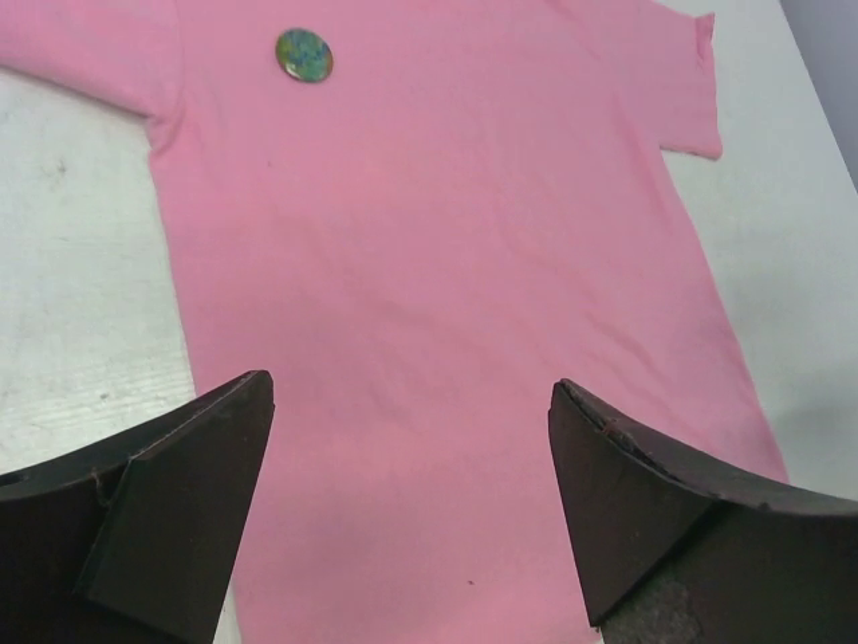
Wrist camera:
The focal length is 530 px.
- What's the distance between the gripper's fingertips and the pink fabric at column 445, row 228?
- 10.9 inches
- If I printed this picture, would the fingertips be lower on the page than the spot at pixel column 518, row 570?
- no
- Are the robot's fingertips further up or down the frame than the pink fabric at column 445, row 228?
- down
